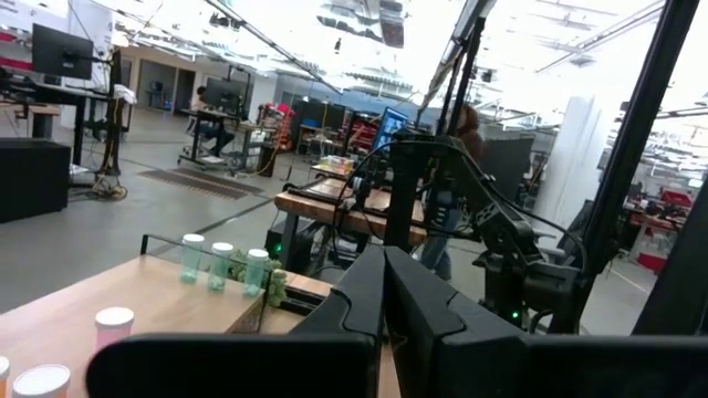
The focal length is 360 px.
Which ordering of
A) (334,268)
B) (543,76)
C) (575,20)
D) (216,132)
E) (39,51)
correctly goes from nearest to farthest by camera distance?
(334,268), (39,51), (575,20), (543,76), (216,132)

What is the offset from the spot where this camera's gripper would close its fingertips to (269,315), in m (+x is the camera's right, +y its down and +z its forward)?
(-0.184, 0.210, 0.608)

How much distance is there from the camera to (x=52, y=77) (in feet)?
11.002

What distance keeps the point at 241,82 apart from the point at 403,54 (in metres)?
2.275

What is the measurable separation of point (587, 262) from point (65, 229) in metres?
3.271

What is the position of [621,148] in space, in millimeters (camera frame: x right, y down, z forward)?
(444, -89, 594)

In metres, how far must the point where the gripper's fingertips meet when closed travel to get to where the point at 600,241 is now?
0.665

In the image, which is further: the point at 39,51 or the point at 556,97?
the point at 556,97

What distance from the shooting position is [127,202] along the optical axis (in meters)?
3.434

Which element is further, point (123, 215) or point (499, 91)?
point (499, 91)

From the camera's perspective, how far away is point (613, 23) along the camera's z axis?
3.594 m

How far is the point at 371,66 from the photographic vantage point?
476.2 cm

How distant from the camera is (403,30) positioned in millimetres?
4446

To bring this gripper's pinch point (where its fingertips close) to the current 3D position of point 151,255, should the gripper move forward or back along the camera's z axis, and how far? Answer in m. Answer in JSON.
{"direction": "forward", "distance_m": 0.422}

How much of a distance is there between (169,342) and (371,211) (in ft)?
5.921

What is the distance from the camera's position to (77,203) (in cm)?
313.9

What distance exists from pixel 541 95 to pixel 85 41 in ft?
16.617

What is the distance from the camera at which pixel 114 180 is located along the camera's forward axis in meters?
3.652

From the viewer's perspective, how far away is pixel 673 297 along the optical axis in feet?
7.413

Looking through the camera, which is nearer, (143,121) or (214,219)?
(214,219)

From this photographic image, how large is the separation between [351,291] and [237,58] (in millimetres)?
5533

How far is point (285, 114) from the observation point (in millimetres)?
4986

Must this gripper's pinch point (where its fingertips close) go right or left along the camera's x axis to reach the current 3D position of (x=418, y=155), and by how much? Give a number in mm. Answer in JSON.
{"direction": "right", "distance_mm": 112}

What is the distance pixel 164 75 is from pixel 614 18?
5.536 meters

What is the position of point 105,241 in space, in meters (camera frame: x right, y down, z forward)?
(-1.832, 0.291, 2.594)

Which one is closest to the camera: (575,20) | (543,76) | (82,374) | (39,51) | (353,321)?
(353,321)

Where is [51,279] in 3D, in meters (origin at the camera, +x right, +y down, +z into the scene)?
(-1.747, 0.444, 2.030)
